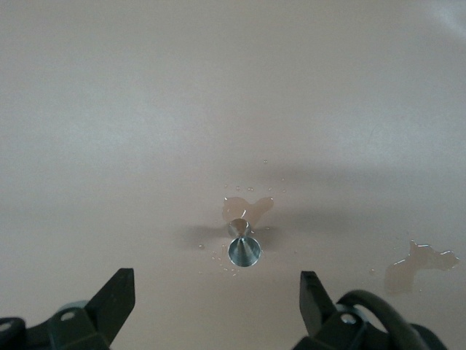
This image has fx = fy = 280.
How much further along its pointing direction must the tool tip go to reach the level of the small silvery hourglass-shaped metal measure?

0.254 meters

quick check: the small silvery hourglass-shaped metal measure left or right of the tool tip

right

